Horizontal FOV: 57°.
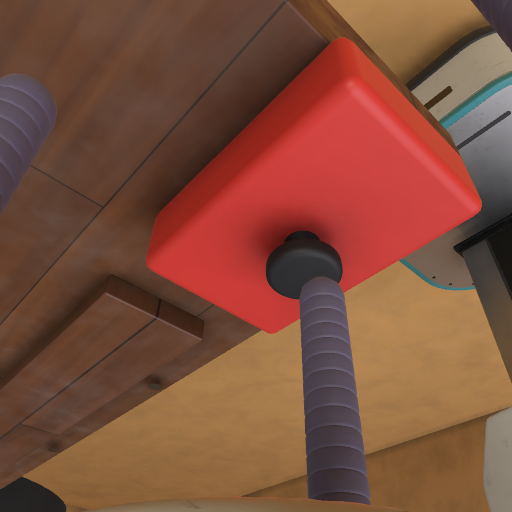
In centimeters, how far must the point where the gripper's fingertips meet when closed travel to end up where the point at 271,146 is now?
10.8

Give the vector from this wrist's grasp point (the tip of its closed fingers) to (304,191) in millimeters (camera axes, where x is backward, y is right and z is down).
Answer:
(-120, 22, -2)

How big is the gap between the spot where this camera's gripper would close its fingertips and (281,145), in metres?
0.104

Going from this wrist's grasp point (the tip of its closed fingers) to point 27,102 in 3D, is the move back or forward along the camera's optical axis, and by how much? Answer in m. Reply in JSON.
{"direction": "back", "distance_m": 0.024}

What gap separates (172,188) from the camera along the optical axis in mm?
328

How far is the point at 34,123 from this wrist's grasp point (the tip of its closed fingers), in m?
0.062

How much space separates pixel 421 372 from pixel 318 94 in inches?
79.12

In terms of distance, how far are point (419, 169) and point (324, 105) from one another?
0.207 feet

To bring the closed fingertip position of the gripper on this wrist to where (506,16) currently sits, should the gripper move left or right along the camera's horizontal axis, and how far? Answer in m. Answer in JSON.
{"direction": "right", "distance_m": 0.035}

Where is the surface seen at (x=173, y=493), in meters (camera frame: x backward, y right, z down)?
(-3.312, -0.581, 1.673)

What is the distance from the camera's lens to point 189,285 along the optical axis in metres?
0.318

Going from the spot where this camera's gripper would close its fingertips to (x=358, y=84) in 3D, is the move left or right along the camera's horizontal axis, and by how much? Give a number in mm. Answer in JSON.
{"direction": "right", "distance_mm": 42}

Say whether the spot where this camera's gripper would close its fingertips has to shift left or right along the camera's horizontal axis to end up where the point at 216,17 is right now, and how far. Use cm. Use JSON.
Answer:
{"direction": "left", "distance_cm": 2.5}

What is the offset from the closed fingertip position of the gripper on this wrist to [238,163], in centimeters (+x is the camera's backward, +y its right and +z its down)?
(-12.7, -1.4, -1.8)

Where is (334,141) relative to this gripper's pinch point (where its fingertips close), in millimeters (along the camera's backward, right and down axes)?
(-97, 35, -23)

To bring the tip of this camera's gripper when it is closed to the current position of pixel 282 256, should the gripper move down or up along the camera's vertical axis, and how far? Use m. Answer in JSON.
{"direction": "down", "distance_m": 0.034}

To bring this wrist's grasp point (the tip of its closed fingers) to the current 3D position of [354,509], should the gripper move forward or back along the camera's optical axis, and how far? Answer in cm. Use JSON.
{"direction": "back", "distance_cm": 9.6}

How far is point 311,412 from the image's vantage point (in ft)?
0.463

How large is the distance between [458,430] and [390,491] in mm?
495

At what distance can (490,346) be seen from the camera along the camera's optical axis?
1.867 metres
